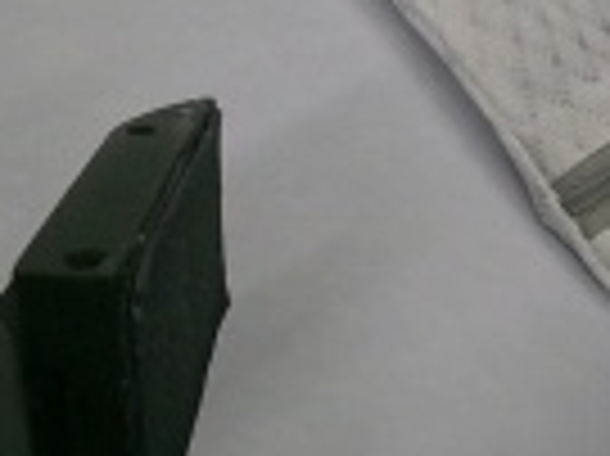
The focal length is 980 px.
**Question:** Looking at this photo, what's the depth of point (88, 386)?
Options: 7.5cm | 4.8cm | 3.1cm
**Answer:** 7.5cm

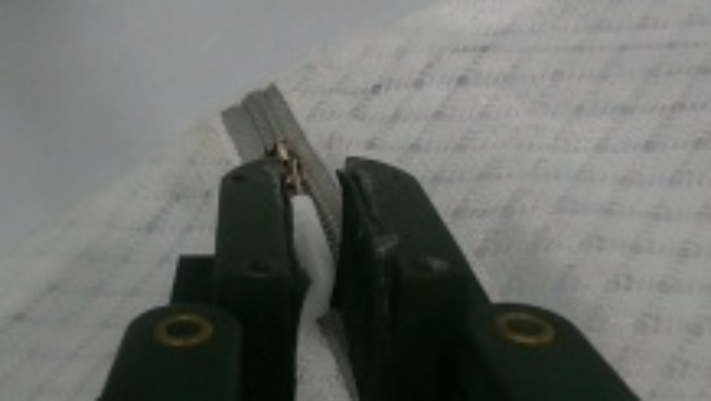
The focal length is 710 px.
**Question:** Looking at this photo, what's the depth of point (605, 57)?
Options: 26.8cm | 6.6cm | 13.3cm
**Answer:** 13.3cm

